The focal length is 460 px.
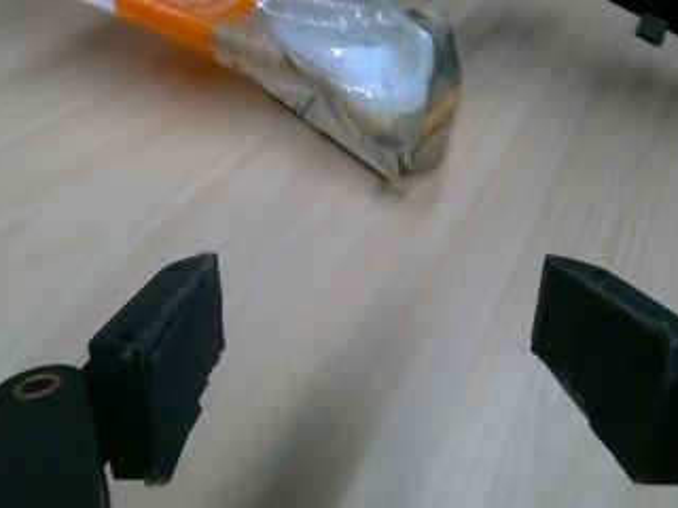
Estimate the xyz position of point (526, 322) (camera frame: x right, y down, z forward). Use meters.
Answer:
(0.072, 0.027, 0.177)

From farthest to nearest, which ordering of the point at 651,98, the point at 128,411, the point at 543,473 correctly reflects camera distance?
the point at 651,98 → the point at 543,473 → the point at 128,411

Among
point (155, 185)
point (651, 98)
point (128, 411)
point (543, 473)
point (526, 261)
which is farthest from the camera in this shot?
point (651, 98)

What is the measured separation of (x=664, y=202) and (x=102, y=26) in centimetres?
29.6

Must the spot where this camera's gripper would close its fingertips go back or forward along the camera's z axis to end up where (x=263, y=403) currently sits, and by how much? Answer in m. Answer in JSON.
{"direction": "forward", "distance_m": 0.026}

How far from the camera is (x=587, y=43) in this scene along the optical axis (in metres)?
0.323

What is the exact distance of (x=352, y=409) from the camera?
14.4 centimetres

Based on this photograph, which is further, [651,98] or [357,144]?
[651,98]

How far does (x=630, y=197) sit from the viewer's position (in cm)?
23.5

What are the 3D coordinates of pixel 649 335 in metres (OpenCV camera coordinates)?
(0.047, 0.012, 0.070)

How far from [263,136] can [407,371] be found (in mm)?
117

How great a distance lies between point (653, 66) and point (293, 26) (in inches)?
11.01

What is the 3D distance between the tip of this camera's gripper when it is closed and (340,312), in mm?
51

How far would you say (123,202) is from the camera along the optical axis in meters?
0.167

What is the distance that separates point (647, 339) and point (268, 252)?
12.4cm

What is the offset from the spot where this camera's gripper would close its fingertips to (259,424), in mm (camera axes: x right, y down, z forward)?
(-33, 43, 22)

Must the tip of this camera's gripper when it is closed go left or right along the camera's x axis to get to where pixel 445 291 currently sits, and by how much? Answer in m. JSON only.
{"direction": "right", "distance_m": 0.032}

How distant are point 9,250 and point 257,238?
0.263 ft

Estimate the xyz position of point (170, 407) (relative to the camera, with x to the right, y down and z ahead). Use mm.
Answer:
(-26, 24, 71)

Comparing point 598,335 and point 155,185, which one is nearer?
point 598,335

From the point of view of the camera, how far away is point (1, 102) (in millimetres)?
180

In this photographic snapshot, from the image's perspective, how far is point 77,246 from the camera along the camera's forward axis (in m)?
0.154

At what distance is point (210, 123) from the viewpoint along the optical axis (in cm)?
19.9

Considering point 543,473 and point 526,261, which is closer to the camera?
point 543,473

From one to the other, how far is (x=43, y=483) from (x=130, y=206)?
0.440 ft

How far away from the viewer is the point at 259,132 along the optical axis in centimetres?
20.2

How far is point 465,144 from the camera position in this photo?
229 millimetres
